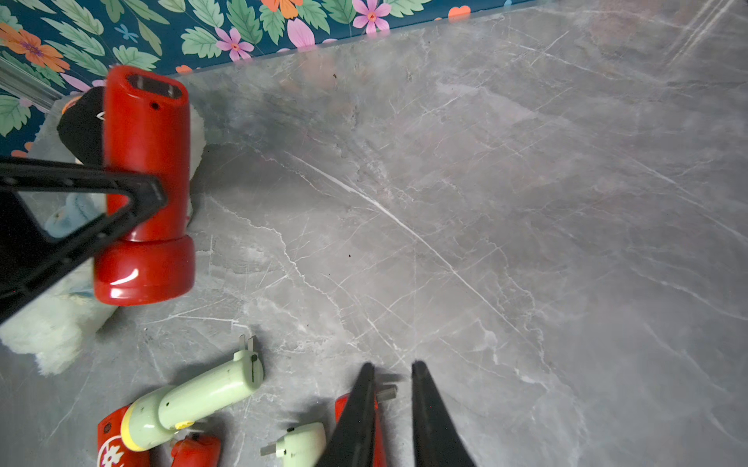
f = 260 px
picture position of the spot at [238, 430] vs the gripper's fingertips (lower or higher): lower
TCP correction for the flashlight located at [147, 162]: left 4.8in, up 2.2in
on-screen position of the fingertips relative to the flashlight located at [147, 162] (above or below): below
